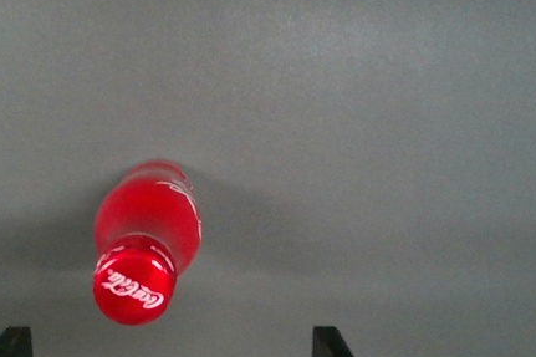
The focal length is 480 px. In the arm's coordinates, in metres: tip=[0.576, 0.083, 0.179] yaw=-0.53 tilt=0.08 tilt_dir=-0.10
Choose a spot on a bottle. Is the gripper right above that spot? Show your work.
Bottle: pixel (146, 240)
Going straight down, the gripper lands at: (167, 220)
Error right in the picture ~ -0.006 m
Error up in the picture ~ 0.028 m (measured in the arm's xy plane; from this camera angle, the point appears below the landing spot)
Picture right, in the arm's axes = (cos(yaw), sin(yaw)) = (cos(-0.53), sin(-0.53)) = (0.863, -0.506)
Picture up, in the arm's axes = (-sin(yaw), cos(yaw)) = (0.506, 0.863)
Move = error right * picture right + error up * picture up = -0.006 * (0.863, -0.506) + 0.028 * (0.506, 0.863) = (0.009, 0.027) m
Target = tip + move = (0.576, 0.083) + (0.009, 0.027) = (0.585, 0.110) m
Distance to move = sqrt(0.009**2 + 0.027**2) = 0.028 m
Lined up (within 0.02 m)? 0.028 >= 0.02, so no
